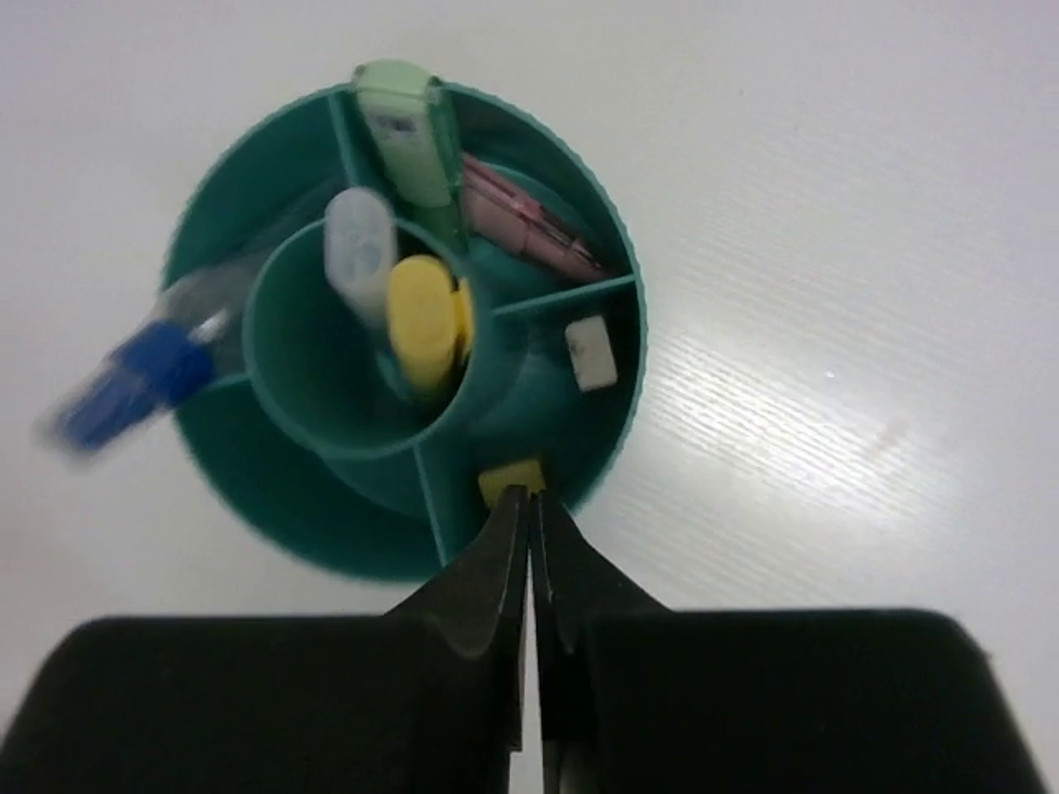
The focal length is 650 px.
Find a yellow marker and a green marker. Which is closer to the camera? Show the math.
Yellow marker: at (427, 315), depth ≈ 14.4 cm
Green marker: at (406, 108), depth ≈ 17.4 cm
Comparison: 14.4 < 17.4
Answer: yellow marker
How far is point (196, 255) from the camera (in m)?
0.199
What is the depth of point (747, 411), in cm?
27.4
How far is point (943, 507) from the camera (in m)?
0.269
